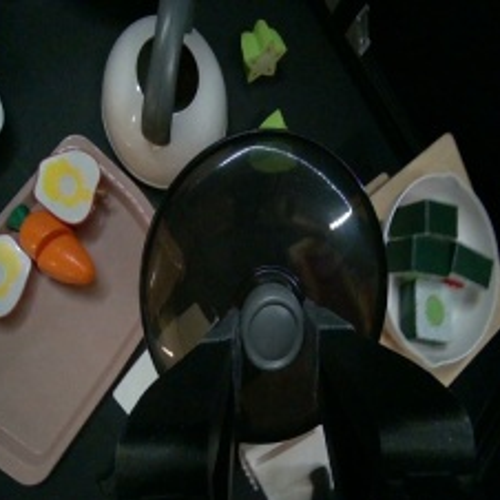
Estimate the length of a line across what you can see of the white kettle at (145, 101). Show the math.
True span ≈ 12.8 cm
Endpoints: (105, 119), (220, 69)
Apparent span = √((220 - 105)² + (119 - 69)²) = 125 px
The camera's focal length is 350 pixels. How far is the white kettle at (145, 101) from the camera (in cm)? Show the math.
Distance from the camera = focal length · true span / apparent span = 350 · 12.8 / 125 = 35.8 cm
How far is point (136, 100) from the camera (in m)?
0.340
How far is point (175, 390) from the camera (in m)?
0.089
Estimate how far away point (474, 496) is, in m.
0.070
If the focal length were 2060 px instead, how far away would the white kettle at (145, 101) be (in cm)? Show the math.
Distance from the camera = focal length · true span / apparent span = 2060 · 12.8 / 125 = 210.9 cm
